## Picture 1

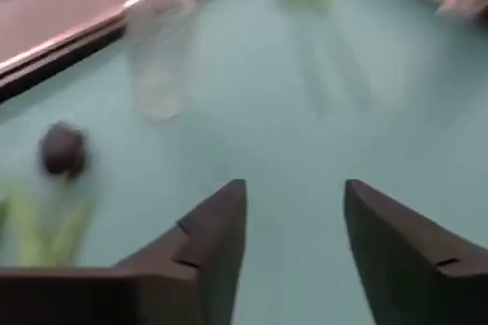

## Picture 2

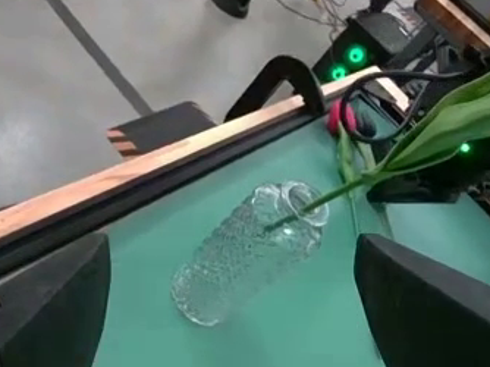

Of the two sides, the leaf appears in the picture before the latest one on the left.
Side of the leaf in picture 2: right.
